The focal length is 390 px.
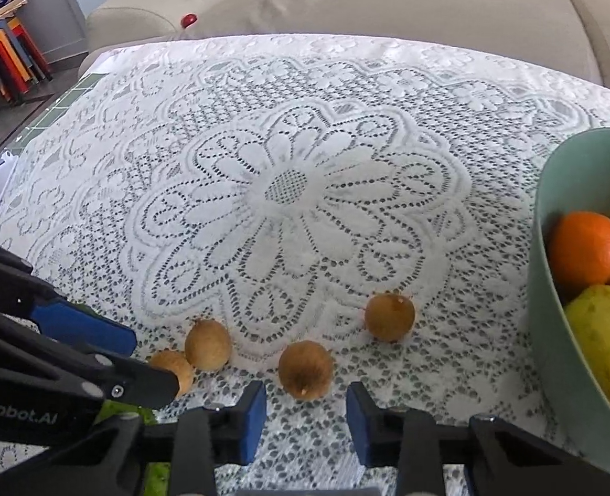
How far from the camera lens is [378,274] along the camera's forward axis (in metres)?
0.229

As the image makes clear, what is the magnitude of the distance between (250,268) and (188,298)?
0.147ft

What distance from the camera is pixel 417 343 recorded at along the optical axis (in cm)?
19.9

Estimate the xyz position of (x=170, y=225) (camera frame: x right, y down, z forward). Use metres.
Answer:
(-0.102, -0.019, 0.289)

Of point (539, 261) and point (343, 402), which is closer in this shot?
point (539, 261)

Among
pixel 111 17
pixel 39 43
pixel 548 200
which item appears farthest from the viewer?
pixel 39 43

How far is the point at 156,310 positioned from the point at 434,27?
1.636 ft

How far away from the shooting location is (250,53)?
46.9cm

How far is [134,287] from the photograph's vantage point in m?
0.258

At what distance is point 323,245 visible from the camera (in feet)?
0.823

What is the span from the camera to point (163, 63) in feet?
1.713

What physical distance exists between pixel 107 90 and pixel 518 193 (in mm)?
556

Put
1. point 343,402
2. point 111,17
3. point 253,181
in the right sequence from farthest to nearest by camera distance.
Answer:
point 111,17 → point 253,181 → point 343,402

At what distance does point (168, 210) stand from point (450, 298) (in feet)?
0.720

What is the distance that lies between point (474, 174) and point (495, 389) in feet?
0.526

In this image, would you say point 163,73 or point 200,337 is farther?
point 163,73

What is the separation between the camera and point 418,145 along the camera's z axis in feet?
0.976

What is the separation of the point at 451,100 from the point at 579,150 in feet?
0.625

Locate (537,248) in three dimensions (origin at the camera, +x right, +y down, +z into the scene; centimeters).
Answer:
(8.7, -0.2, 12.9)

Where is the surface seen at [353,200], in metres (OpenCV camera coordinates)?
(0.033, -0.033, 0.270)

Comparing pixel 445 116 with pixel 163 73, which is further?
pixel 163 73

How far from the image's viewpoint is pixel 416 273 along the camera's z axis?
226 mm

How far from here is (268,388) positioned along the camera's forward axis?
0.652 feet
